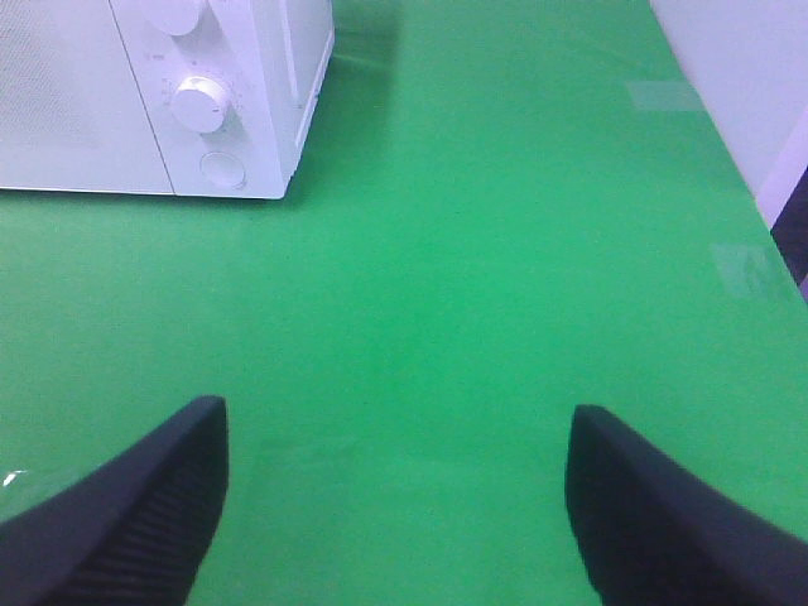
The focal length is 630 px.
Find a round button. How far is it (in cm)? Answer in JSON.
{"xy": [200, 104], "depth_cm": 43.9}
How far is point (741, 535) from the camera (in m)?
0.08
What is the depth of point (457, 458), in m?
0.38
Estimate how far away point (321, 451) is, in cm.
38.6
